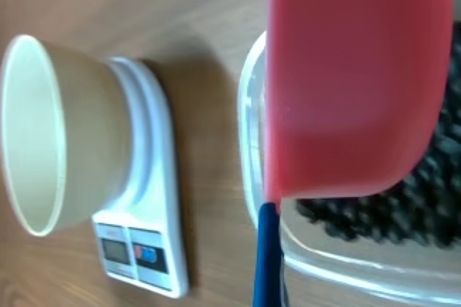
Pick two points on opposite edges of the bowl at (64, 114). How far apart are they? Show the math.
True size ≈ 13.9 cm
Edge pixels: (59, 46), (70, 225)
Apparent size = √((70 - 59)² + (225 - 46)²) = 179 px
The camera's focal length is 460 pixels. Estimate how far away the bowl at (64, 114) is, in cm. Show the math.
Distance = focal length · true size / apparent size = 460 · 13.9 / 179 = 35.7 cm
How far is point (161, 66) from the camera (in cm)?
41.9
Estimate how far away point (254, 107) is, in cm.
22.6
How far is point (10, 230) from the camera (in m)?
0.854
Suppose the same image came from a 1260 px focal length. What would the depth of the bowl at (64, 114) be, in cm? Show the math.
Distance = focal length · true size / apparent size = 1260 · 13.9 / 179 = 97.8 cm
